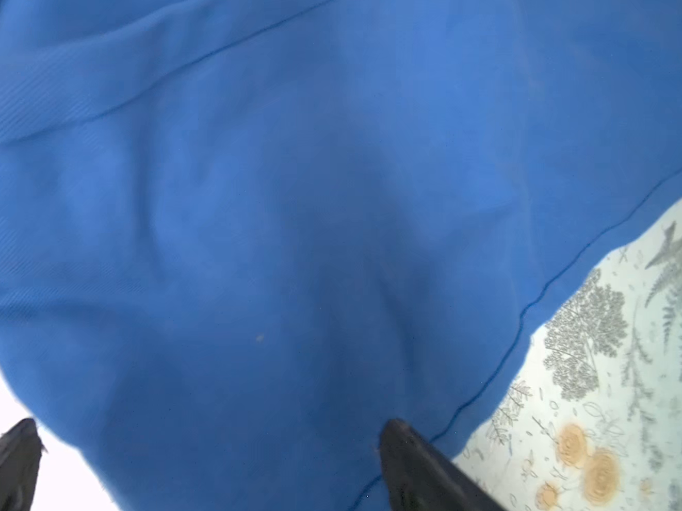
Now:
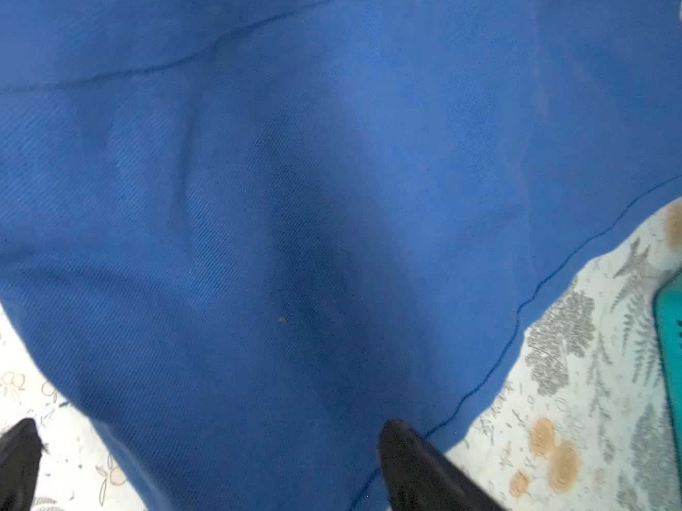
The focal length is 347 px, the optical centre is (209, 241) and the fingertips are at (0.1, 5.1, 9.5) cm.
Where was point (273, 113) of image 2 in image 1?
[231, 136]
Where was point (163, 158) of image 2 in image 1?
[119, 194]
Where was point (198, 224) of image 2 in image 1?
[165, 250]
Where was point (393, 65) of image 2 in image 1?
[357, 73]
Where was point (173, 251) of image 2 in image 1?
[143, 278]
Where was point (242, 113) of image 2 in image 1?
[201, 141]
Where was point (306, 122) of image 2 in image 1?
[271, 142]
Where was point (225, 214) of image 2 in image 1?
[190, 240]
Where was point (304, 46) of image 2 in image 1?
[261, 68]
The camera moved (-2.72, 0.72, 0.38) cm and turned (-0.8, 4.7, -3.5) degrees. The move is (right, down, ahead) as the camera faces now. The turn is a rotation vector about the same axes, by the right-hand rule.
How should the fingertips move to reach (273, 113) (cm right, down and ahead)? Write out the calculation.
In image 1: (231, 136)
Lens distortion: small
Corrected for the turn = (231, 136) rotated by (0.8, -4.7, 3.5) degrees = (209, 132)
Parallax in x = 209 - 273 = -64 px
Pixels from centre = 209 - 209 = 0 px
Depth = (focal length · move right - pixels from centre · move ahead) / parallax = (347 · (-2.72) - 0 · 0.38) / (-64) = (-943.84 - 0) / (-64) = -943.84 / (-64) = 14.7 cm
Right of the camera ≈ 2.8 cm
Down from the camera ≈ -5.1 cm
From the fingertips = (right, down, depth) - fingertips = (2.8, -5.1, 14.7) - (0.1, 5.1, 9.5) = (2.7, -10.2, 5.2) cm
Between the fingers? no
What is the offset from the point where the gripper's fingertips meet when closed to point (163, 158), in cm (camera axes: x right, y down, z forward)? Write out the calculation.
In image 1: (119, 194)
Lens distortion: small
Corrected for the turn = (119, 194) rotated by (0.8, -4.7, 3.5) degrees = (91, 181)
Parallax in x = 91 - 163 = -72 px
Pixels from centre = 91 - 209 = -118 px
Depth = (focal length · move right - pixels from centre · move ahead) / parallax = (347 · (-2.72) - (-118) · 0.38) / (-72) = (-943.84 - (-44.84)) / (-72) = -899 / (-72) = 12.5 cm
Right of the camera ≈ -1.6 cm
Down from the camera ≈ -2.8 cm
From the fingertips = (right, down, depth) - fingertips = (-1.6, -2.8, 12.5) - (0.1, 5.1, 9.5) = (-1.7, -7.9, 3.0) cm
Between the fingers? no
